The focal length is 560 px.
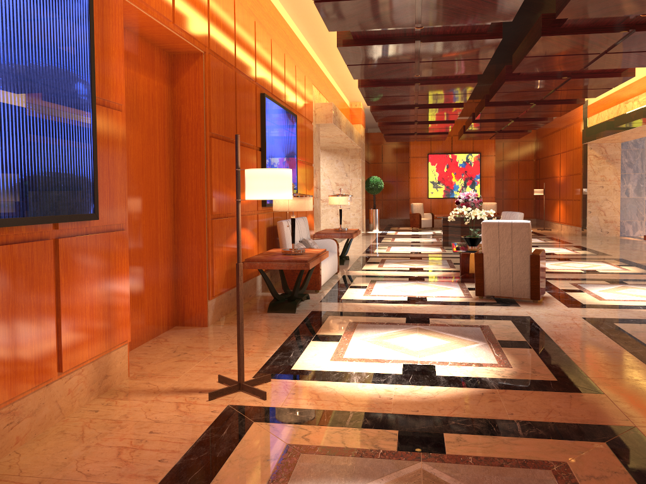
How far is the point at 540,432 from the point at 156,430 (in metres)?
2.05

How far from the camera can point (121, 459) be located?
269cm

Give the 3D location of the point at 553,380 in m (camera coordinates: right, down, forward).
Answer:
(1.56, 1.09, 3.77)

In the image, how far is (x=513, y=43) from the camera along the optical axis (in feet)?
35.2

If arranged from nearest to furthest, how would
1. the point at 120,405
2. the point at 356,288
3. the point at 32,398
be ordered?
the point at 32,398 < the point at 120,405 < the point at 356,288

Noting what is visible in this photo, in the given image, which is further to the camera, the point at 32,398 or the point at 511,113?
the point at 511,113

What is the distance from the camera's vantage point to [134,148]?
468cm

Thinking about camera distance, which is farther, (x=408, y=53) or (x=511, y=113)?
(x=511, y=113)

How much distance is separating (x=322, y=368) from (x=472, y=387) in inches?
42.2

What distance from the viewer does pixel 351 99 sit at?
16983 mm

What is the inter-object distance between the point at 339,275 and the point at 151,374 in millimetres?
5074

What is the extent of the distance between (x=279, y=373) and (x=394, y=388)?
848 millimetres

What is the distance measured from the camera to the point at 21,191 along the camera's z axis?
107 inches

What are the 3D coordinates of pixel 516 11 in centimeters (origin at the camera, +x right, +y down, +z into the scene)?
(214, -230, 615)

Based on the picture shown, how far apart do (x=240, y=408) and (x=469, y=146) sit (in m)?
19.5

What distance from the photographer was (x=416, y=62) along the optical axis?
28.2 ft

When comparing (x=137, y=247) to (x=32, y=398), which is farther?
(x=137, y=247)

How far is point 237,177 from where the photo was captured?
140 inches

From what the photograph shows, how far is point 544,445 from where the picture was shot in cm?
280

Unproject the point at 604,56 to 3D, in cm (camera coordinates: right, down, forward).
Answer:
(413, -240, 822)

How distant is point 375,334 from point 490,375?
138 centimetres

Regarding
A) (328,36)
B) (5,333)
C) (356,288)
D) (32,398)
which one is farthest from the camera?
(328,36)

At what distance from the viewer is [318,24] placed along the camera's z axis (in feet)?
31.2
